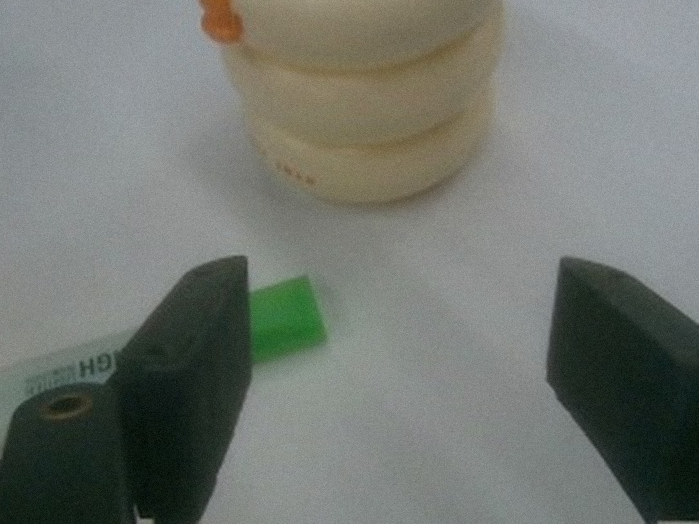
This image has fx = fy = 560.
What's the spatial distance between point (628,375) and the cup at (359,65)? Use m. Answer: 0.120m
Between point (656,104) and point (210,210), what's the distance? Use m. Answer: 0.198m
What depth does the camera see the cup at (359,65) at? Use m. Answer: 0.166m
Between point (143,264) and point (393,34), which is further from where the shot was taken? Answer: point (143,264)
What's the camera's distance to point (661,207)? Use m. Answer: 0.216m
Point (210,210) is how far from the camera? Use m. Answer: 0.232m
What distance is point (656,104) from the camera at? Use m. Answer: 0.243m
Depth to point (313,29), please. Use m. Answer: 0.154m
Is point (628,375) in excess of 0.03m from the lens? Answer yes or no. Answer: yes
